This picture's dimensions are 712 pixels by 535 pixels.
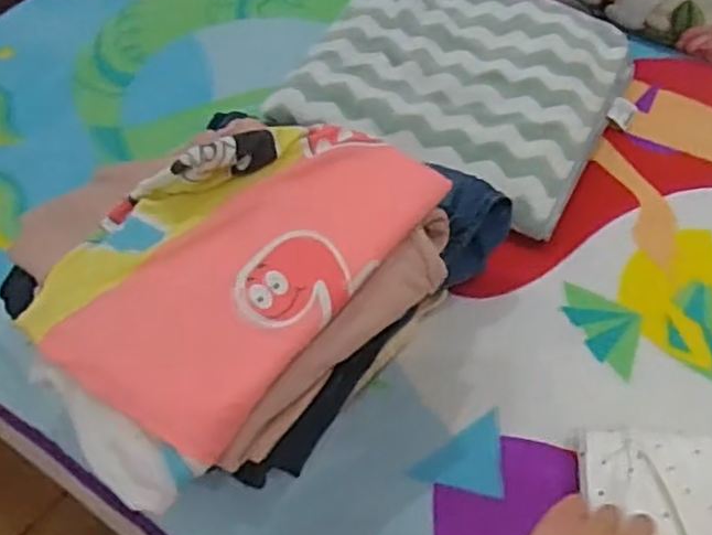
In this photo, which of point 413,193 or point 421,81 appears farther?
point 421,81

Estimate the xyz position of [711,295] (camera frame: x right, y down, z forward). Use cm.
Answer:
(32.9, 2.7, 65.2)

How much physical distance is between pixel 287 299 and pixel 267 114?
14.21 inches

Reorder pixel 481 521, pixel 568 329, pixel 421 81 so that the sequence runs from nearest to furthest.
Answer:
pixel 481 521 → pixel 568 329 → pixel 421 81

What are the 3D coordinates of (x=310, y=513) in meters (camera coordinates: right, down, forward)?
(-0.031, 0.188, 0.608)

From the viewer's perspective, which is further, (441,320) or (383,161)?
(441,320)

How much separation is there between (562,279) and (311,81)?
13.45 inches

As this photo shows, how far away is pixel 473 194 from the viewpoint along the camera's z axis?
634mm

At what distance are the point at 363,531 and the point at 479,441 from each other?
4.39 inches

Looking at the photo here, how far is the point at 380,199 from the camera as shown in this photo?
0.50 metres

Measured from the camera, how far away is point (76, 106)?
3.028 feet

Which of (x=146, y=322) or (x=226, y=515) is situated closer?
(x=146, y=322)

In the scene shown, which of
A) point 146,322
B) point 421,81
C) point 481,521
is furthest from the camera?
point 421,81

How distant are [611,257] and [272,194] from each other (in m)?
0.35

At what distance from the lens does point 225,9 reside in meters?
1.03

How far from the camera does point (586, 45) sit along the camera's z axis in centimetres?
81.2

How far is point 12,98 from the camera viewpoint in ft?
3.19

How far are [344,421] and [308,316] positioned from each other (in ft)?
0.61

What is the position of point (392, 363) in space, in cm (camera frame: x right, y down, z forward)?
(3.4, 8.2, 65.4)

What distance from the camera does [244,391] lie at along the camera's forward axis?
1.501ft

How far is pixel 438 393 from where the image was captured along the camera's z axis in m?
0.64

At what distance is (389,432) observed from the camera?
0.63m

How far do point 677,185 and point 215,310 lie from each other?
0.51m
